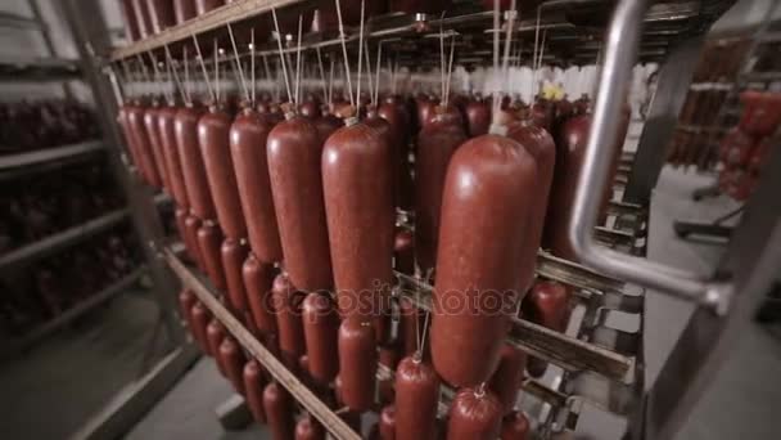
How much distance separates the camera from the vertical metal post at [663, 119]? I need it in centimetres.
84 cm
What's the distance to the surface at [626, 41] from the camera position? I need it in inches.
13 in
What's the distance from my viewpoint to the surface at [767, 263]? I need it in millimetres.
328 mm
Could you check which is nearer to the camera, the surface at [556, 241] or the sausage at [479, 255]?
The sausage at [479, 255]
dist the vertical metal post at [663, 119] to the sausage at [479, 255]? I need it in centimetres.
68 cm
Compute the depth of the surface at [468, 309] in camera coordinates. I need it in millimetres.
440 mm
